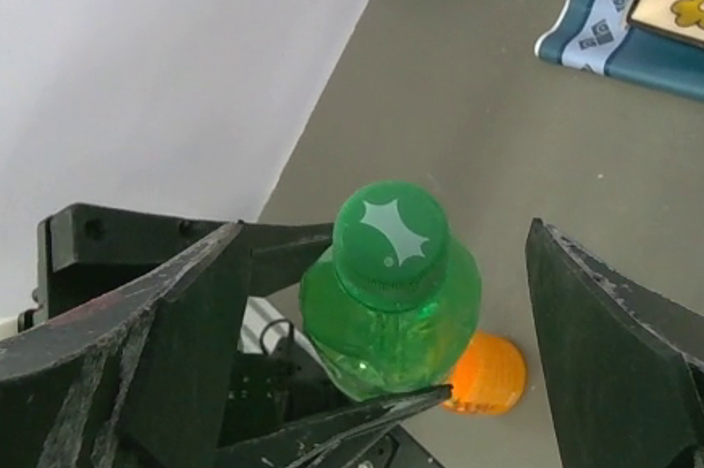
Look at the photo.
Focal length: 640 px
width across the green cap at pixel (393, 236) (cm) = 2.9
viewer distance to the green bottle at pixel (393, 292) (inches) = 6.3
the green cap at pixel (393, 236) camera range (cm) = 15.3
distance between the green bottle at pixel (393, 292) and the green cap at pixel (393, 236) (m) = 0.016
